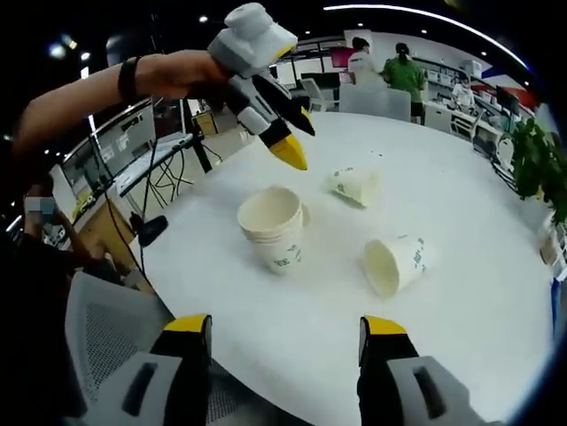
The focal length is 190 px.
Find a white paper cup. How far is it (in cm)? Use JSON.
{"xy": [270, 216], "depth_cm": 22.6}
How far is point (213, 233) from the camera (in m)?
0.351
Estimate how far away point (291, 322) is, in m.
0.208
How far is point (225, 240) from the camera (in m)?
0.333
